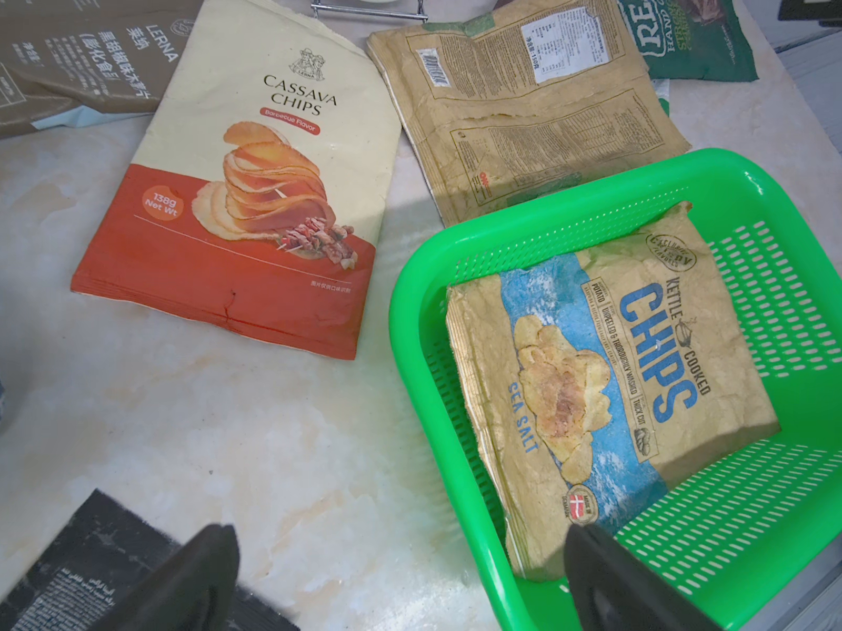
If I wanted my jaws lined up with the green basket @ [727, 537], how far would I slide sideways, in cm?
22.7cm to the right
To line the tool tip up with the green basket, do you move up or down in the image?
down
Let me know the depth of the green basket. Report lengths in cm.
23.6cm
